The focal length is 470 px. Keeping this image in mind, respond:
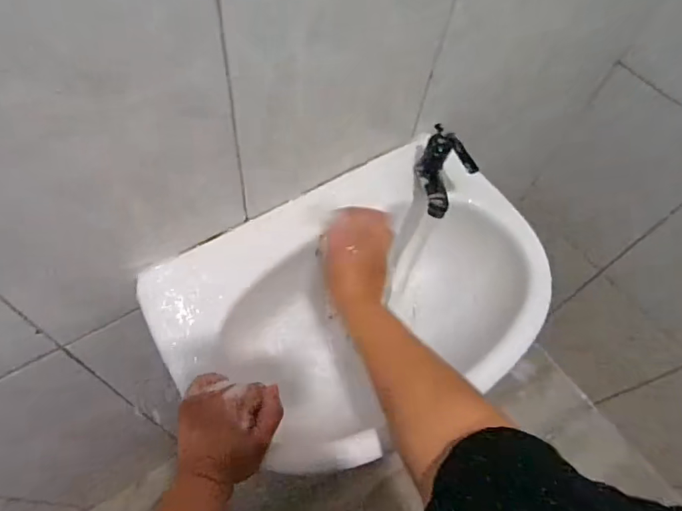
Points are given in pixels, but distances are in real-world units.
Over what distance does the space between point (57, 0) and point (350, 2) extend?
22.7 centimetres

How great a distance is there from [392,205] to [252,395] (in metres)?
0.29

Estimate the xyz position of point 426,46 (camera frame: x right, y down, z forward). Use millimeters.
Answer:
(90, -221, 502)

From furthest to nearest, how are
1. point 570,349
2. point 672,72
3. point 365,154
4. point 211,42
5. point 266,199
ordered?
point 570,349 → point 672,72 → point 365,154 → point 266,199 → point 211,42

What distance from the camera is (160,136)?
1.259 feet

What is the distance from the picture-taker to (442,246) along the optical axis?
0.62m

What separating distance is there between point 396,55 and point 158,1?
26.1cm

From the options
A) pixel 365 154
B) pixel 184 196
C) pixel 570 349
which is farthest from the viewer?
pixel 570 349

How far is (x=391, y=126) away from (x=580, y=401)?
3.278 feet

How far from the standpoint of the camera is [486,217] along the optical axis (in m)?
0.58

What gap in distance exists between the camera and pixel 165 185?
0.43m

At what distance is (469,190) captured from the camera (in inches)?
23.30

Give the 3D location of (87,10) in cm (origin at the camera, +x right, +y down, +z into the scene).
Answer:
(-15.5, -15.0, 27.5)

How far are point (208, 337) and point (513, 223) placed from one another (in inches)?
14.85

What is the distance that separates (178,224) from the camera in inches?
19.21

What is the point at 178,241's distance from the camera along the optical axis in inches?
20.02

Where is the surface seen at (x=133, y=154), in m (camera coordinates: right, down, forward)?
(-0.176, -0.086, 0.384)

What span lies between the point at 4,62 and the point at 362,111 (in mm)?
347

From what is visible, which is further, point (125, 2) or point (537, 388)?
point (537, 388)

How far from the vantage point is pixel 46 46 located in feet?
0.89

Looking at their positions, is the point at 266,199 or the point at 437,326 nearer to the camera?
the point at 266,199

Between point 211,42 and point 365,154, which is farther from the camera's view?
point 365,154

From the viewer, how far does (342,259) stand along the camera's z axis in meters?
0.49
